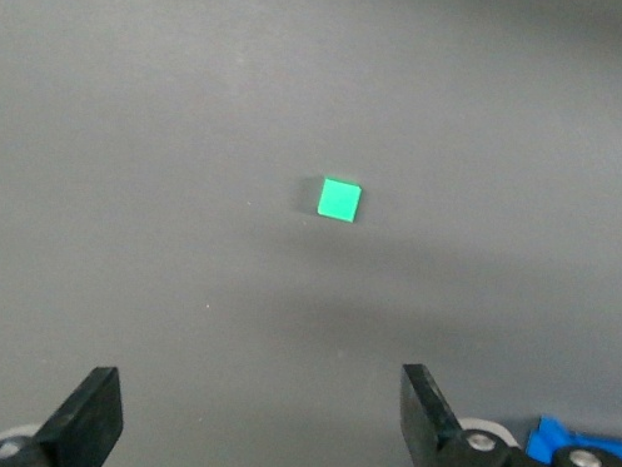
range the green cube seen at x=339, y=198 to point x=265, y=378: 224 millimeters
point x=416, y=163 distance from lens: 505 millimeters
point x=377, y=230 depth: 521 millimeters
